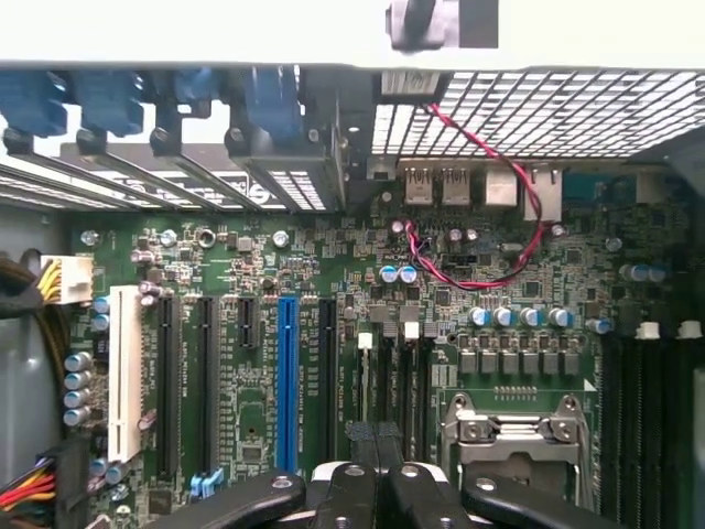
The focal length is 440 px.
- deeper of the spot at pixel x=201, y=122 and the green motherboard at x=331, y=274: the green motherboard at x=331, y=274
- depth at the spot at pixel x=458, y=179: 20.8 cm
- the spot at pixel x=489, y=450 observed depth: 21.4 cm
